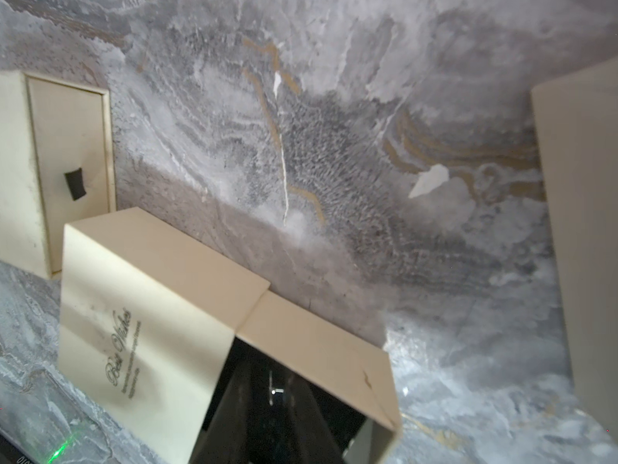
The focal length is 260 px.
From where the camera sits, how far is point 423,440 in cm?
11.7

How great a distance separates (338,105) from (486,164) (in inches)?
1.95

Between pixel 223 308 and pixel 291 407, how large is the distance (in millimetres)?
34

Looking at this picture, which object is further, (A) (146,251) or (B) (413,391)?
(B) (413,391)

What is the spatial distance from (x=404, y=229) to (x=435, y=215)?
1.0cm

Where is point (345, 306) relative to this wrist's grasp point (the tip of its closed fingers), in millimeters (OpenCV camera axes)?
(28, -21, 16)

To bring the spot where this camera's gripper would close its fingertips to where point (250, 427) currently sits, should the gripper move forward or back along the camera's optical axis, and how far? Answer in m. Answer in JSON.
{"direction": "back", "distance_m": 0.032}

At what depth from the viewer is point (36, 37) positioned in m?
0.112

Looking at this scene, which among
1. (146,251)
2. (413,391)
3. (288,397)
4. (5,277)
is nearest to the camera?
(288,397)

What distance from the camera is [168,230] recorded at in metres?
0.114

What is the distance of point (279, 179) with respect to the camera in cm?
10.3

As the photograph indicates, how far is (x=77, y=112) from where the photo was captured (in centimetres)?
9.9

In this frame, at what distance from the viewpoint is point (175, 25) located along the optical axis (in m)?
0.097

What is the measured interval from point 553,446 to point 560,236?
7.2cm

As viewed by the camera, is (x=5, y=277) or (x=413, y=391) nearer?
(x=413, y=391)

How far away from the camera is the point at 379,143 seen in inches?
3.68

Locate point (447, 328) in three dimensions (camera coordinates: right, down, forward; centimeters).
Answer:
(4.9, 3.3, 10.4)

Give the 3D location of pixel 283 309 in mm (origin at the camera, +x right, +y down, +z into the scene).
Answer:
(-11, 28, 102)

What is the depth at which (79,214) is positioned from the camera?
0.348ft

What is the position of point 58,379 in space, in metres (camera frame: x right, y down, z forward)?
(-0.196, 0.108, 0.176)

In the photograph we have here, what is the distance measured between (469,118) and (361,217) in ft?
0.139

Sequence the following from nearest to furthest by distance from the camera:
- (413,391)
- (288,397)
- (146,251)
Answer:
(288,397) → (146,251) → (413,391)

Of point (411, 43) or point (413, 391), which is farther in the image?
point (413, 391)

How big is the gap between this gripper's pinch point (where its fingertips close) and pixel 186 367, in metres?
0.031

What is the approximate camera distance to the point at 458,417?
0.112 m

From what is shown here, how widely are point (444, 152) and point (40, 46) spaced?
0.194m

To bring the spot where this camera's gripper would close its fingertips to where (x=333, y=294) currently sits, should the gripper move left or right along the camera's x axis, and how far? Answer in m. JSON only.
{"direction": "right", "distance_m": 0.023}
